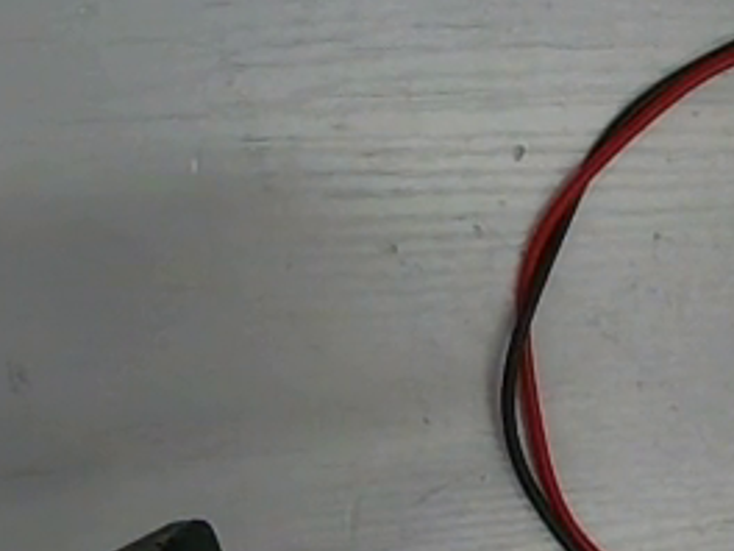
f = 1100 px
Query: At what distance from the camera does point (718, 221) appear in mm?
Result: 244
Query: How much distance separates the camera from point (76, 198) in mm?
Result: 233
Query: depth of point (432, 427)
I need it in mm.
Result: 240
